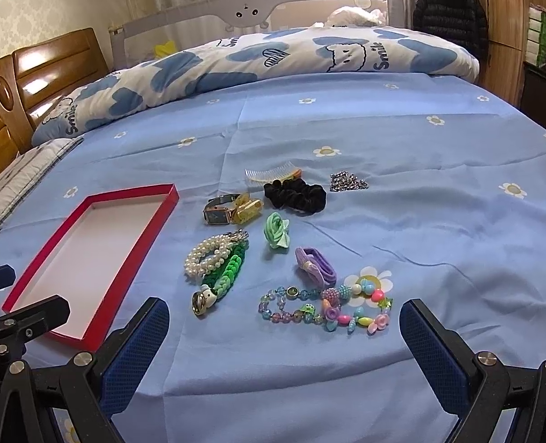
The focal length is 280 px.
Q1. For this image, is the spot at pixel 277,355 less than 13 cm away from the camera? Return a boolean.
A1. false

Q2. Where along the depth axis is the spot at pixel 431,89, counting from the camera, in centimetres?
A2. The camera is 71.6 cm from the spot at pixel 431,89.

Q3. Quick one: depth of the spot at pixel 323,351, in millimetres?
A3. Around 202 mm.

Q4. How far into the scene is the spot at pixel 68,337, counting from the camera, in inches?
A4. Approximately 7.9 in.

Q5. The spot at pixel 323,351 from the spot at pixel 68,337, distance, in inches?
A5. It comes to 9.6 in.

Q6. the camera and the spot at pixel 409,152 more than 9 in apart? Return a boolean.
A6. true

